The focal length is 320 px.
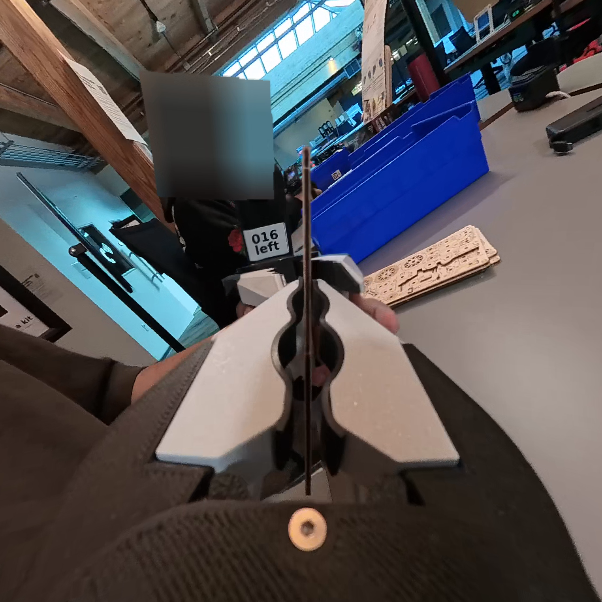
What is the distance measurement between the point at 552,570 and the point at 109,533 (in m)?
0.07

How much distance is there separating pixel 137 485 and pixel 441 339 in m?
0.25

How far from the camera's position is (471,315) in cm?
26.6

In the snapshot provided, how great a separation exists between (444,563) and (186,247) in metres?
1.10

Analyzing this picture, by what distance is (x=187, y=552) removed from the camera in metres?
0.05

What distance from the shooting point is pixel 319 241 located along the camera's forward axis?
49.7 centimetres

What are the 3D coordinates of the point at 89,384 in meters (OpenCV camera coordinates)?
(-0.239, 0.095, 0.367)

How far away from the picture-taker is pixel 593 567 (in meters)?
0.12

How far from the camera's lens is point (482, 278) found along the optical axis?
0.29 meters

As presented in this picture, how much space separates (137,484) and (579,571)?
75mm

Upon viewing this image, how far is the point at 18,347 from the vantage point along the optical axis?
0.34 meters

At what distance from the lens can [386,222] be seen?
498 millimetres

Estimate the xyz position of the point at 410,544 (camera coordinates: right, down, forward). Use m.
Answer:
(0.017, 0.037, 0.047)

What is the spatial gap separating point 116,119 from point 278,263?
1.91 metres

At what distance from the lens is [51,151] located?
177.76 inches

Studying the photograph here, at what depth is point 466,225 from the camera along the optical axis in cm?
39.6

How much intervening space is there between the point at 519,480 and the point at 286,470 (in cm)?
22.4

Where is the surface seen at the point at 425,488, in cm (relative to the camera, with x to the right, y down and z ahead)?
(2.3, 3.5, 5.8)
